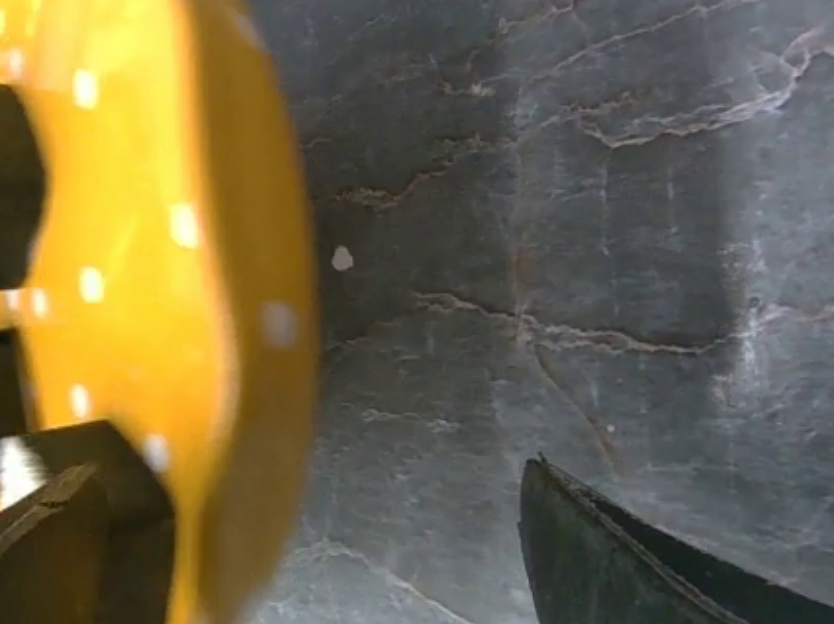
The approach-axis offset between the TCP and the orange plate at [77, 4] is 0.091 m.
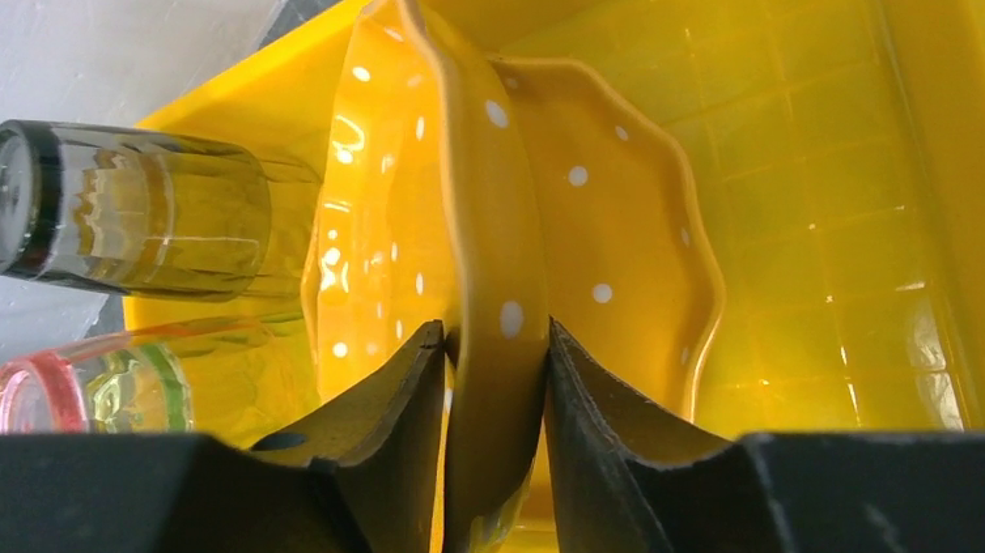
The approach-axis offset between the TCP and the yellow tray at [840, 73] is 0.090 m.
